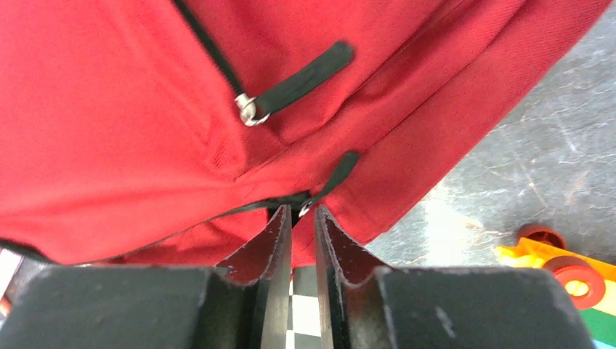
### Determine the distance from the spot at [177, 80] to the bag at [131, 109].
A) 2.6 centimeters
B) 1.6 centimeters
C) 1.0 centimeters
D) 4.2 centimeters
D

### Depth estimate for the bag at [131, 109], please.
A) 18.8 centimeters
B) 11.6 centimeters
A

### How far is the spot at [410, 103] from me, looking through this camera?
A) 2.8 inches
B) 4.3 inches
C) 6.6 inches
C

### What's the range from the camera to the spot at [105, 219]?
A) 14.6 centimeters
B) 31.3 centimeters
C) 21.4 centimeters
C

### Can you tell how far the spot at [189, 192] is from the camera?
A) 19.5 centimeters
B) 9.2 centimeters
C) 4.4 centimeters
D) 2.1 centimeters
A

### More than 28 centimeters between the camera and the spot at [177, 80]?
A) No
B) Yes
A

